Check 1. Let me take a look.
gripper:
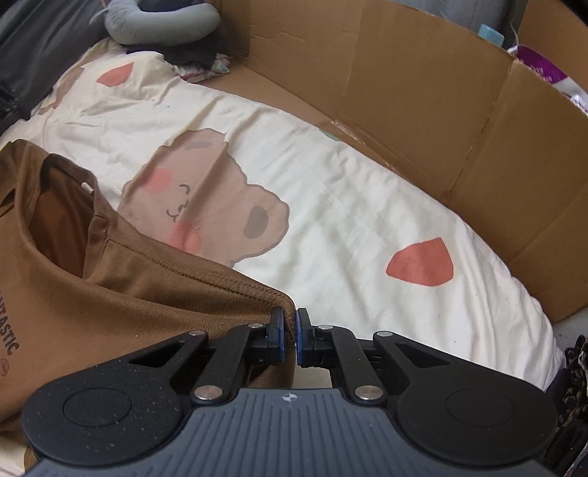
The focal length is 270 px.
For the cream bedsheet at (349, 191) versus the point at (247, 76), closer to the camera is the cream bedsheet at (349, 191).
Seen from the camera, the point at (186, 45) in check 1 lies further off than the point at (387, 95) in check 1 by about 11.1 centimetres.
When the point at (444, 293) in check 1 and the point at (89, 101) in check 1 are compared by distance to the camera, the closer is the point at (444, 293) in check 1.
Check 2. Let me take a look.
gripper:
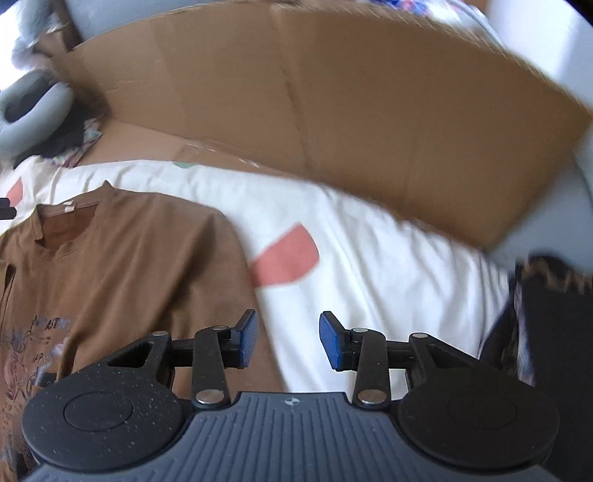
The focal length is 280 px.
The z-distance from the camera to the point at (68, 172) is 37.6 centimetres.
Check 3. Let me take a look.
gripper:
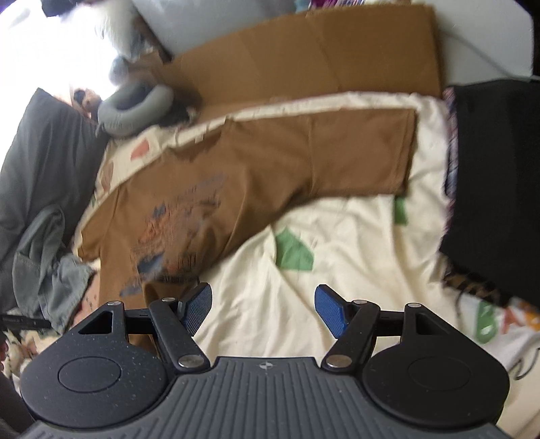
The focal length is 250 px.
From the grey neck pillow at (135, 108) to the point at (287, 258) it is 73.0 centimetres.
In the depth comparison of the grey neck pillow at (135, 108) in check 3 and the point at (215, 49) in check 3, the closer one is the point at (215, 49) in check 3.
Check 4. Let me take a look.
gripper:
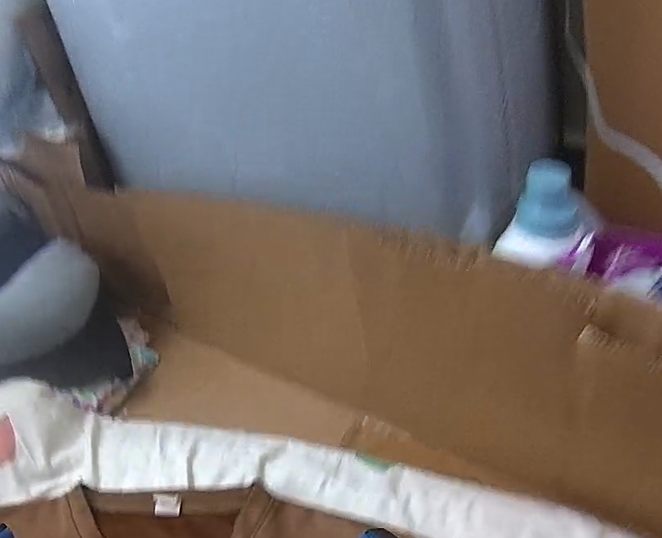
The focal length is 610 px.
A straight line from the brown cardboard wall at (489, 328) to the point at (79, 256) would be 49.2 centimetres long.
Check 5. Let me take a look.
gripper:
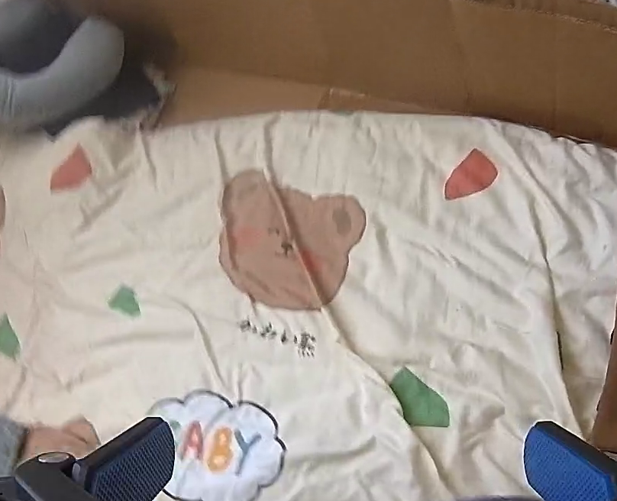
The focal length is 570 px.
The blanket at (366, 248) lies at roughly 66.8 centimetres from the camera.
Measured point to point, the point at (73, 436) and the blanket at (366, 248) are 43.3 centimetres apart.
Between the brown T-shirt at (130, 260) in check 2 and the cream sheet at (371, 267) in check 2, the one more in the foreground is the cream sheet.
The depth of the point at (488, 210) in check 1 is 25.3 centimetres.
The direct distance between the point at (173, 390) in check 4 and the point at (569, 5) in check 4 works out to 64.4 centimetres.
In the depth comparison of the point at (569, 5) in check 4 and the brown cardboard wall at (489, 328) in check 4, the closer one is the brown cardboard wall at (489, 328) in check 4.
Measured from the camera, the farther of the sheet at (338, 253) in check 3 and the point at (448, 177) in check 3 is the sheet at (338, 253) in check 3.
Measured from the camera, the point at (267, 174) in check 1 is 29.0 centimetres away.
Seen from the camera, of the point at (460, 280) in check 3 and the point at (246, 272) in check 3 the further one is the point at (246, 272) in check 3.
